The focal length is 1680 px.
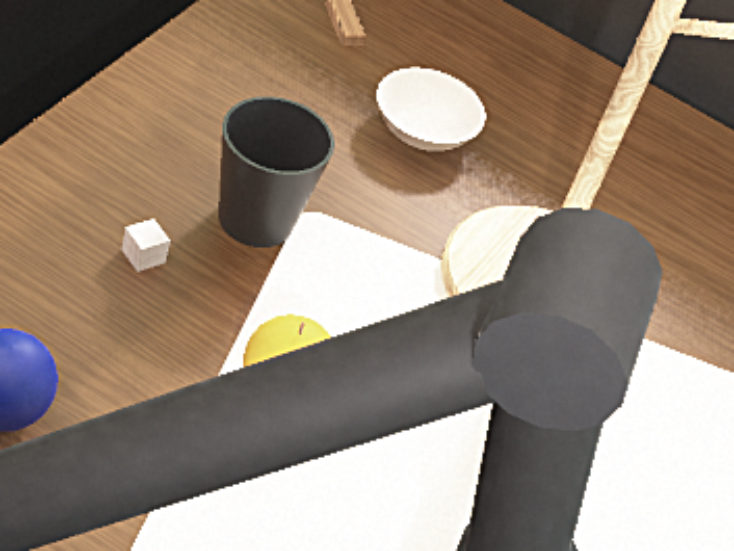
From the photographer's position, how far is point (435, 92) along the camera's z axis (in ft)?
4.659

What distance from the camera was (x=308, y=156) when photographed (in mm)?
1261

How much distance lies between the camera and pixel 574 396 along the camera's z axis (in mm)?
772

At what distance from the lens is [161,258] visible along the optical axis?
48.26 inches

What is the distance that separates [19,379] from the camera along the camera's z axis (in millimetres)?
1053

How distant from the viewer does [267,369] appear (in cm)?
82.1

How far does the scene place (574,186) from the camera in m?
1.225

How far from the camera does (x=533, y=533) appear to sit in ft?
2.828

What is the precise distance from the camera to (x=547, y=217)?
0.808 m
